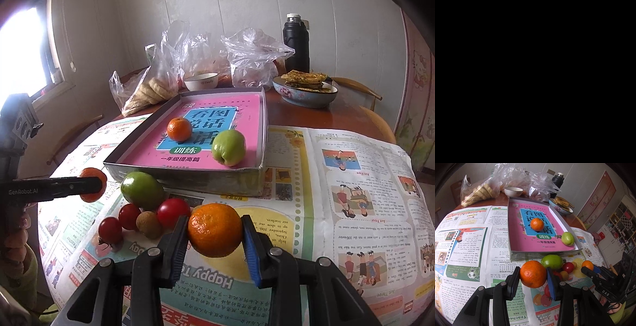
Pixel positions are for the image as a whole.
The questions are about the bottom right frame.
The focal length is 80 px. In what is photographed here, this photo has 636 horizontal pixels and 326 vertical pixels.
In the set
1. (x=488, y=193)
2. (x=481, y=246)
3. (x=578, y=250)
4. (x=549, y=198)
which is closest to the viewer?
(x=481, y=246)

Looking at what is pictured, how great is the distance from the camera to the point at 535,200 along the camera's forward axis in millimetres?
344

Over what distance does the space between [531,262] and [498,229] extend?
163 millimetres

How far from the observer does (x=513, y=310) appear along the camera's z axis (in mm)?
106

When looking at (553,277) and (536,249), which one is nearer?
(553,277)

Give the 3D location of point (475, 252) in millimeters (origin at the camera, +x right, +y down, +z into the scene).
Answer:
(-139, 10, 145)

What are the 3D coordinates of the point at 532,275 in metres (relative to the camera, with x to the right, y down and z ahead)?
(-0.003, 0.035, 0.097)

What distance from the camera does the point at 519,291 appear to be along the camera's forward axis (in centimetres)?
13.4

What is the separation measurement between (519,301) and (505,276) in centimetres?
5.9

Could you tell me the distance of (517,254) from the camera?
0.480 ft

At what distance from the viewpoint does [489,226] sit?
202mm

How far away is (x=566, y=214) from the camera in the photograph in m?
0.427

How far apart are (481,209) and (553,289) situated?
0.367 metres

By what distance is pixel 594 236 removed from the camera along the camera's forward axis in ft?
6.918

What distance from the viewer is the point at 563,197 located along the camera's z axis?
3.617ft

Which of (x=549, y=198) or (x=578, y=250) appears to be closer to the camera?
(x=578, y=250)

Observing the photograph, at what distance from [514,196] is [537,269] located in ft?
1.403
